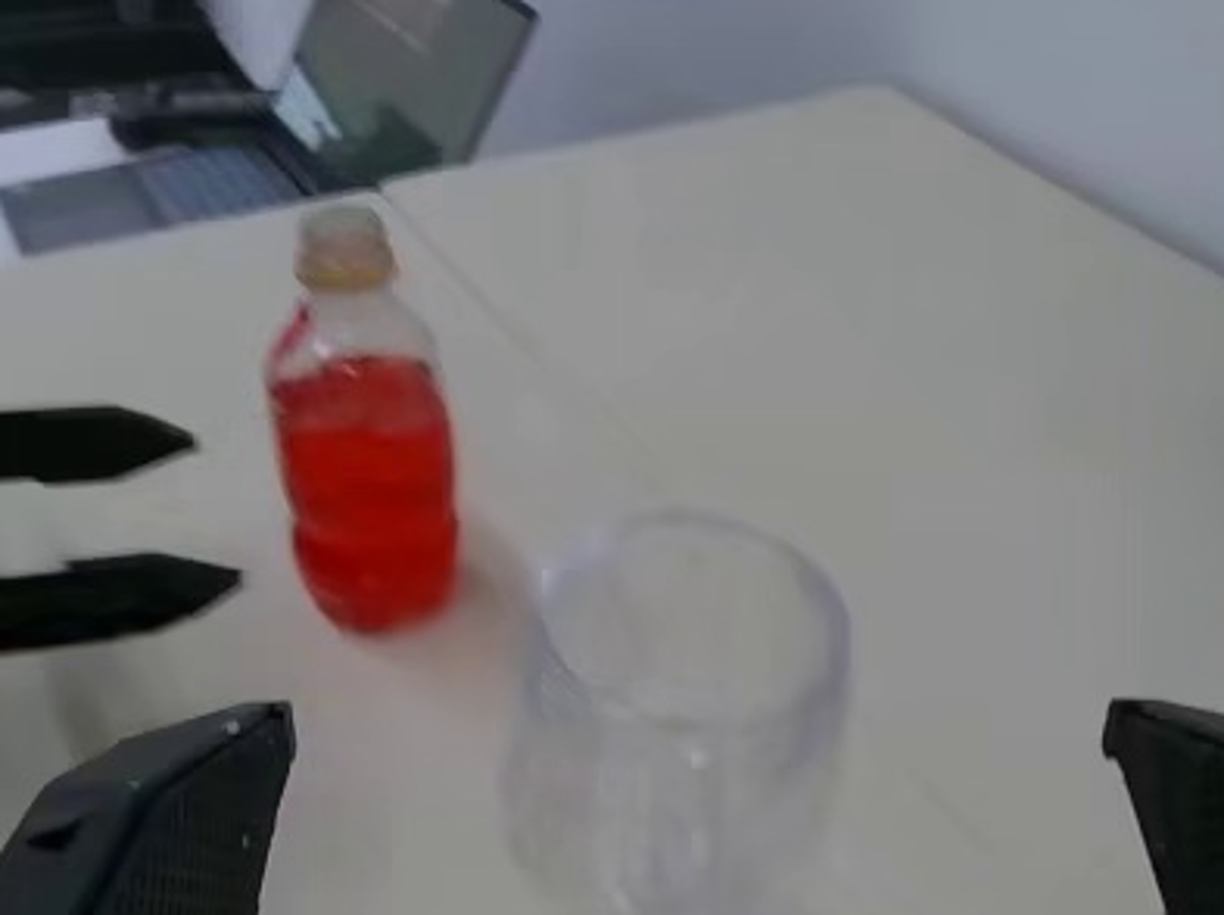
Prompt: Would a gripper entering from the right border of the photo reach the bottle at (353, 384) sooner than one entering from the left border?
Response: No

Prompt: To get the bottle at (353, 384) out of the picture by the longest sideways route, do I slide it left or right?
Response: Right

Prompt: For a close-range photo scan at the same distance, which of the yellowish cap at (347, 247) or the bottle at (353, 384) would take fewer shots to cover completely?
Response: The yellowish cap

Prompt: Which is less likely to get stuck when fed through a small hole, the bottle at (353, 384) or the yellowish cap at (347, 247)?
Response: The yellowish cap

